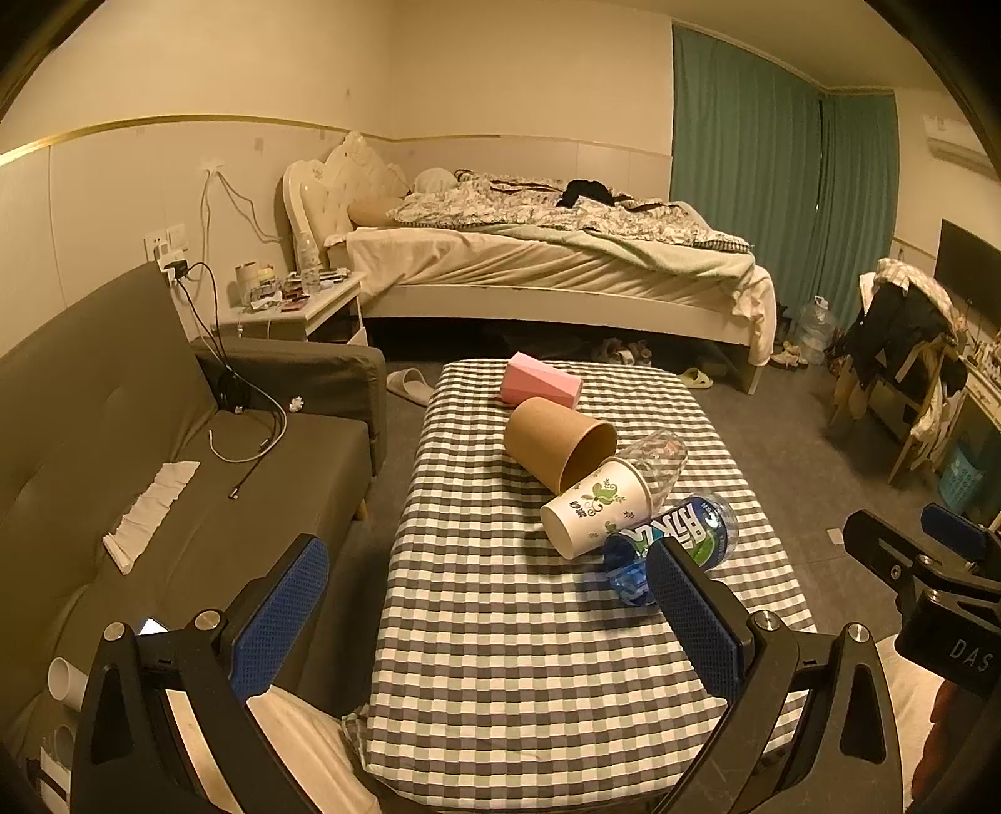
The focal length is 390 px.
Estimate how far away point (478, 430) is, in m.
0.469
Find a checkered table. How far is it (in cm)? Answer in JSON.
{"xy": [500, 675], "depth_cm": 23.8}
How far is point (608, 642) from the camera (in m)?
0.257
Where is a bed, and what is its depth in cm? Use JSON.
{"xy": [551, 263], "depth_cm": 135.6}
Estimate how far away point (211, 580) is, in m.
0.479
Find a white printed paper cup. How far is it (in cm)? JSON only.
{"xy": [595, 508], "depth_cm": 30.0}
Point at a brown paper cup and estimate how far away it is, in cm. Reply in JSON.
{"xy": [556, 441], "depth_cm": 35.0}
